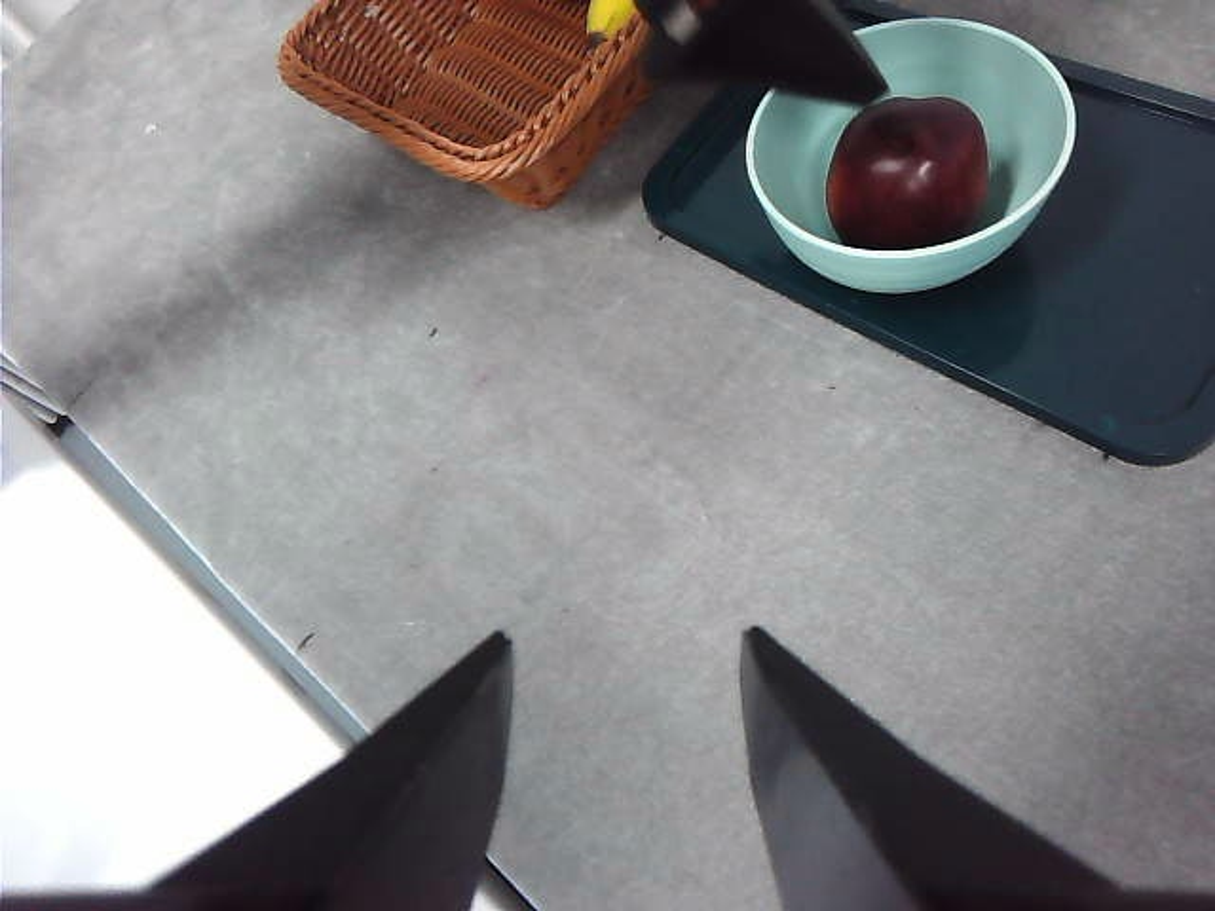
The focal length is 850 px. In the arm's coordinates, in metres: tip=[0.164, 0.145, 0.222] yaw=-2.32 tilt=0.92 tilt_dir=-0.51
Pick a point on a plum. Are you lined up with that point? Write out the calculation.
Plum: at (908, 171)
Where the gripper would land if it went straight down: (798, 821)
Offset right in the image ≈ 0.069 m
Offset up in the image ≈ 0.215 m
Image right, in the arm's axes = (cos(yaw), sin(yaw)) = (cos(-2.32), sin(-2.32)) = (-0.681, -0.732)
Image up, in the arm's axes = (-sin(yaw), cos(yaw)) = (0.732, -0.681)
Move = offset right × image right + offset up × image up = 0.069 × (-0.681, -0.732) + 0.215 × (0.732, -0.681) = (0.110, -0.197) m
New position = tip + move = (0.164, 0.145) + (0.110, -0.197) = (0.274, -0.052) m
Distance to move = √(0.110² + (-0.197)²) = 0.226 m
Lined up (within 0.02 m)? 0.226 ≥ 0.02, so no
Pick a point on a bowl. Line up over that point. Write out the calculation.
Bowl: at (1024, 112)
Where the gripper would land if it went straight down: (798, 821)
Offset right in the image ≈ 0.118 m
Offset up in the image ≈ 0.250 m
Image right, in the arm's axes = (cos(yaw), sin(yaw)) = (cos(-2.32), sin(-2.32)) = (-0.681, -0.732)
Image up, in the arm's axes = (-sin(yaw), cos(yaw)) = (0.732, -0.681)
Move = offset right × image right + offset up × image up = 0.118 × (-0.681, -0.732) + 0.250 × (0.732, -0.681) = (0.103, -0.257) m
New position = tip + move = (0.164, 0.145) + (0.103, -0.257) = (0.267, -0.112) m
Distance to move = √(0.103² + (-0.257)²) = 0.277 m
Lined up before moving (within 0.02 m)? 0.277 ≥ 0.02, so no
